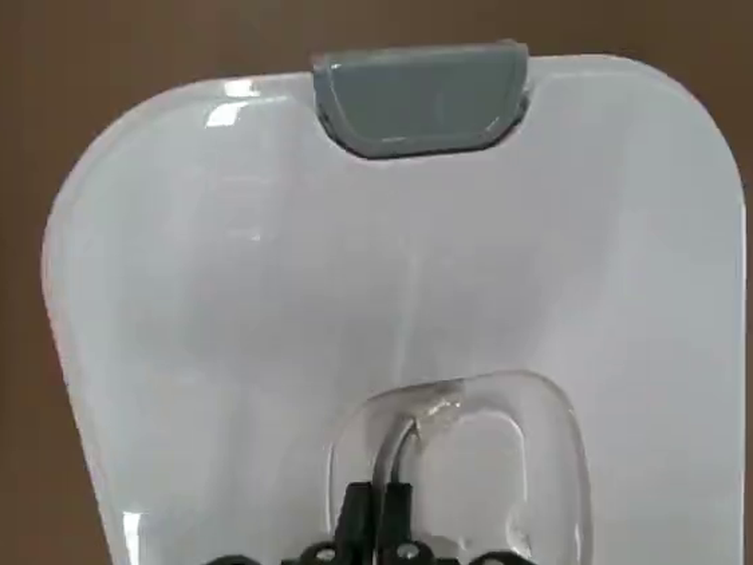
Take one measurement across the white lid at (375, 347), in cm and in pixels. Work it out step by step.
Actual span ~ 23.2 cm
Opposite edges: (56, 345), (742, 350)
Span in the image = sqrt((742 - 56)**2 + (350 - 345)**2) = 686 px
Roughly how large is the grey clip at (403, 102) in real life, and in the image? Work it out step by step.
Actual span ~ 6.2 cm
Opposite edges: (319, 108), (522, 94)
Span in the image = sqrt((522 - 319)**2 + (108 - 94)**2) = 203 px
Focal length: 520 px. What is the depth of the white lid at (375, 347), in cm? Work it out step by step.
Distance = focal length * actual span / span in the image = 520 * 23.2 / 686 = 17.6 cm
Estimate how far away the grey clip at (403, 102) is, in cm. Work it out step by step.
Distance = focal length * actual span / span in the image = 520 * 6.2 / 203 = 15.9 cm
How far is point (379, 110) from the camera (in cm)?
15.5
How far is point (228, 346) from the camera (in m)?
0.166
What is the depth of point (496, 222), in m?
0.170
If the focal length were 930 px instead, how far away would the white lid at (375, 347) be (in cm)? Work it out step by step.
Distance = focal length * actual span / span in the image = 930 * 23.2 / 686 = 31.5 cm
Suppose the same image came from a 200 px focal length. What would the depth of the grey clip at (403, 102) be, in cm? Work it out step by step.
Distance = focal length * actual span / span in the image = 200 * 6.2 / 203 = 6.1 cm
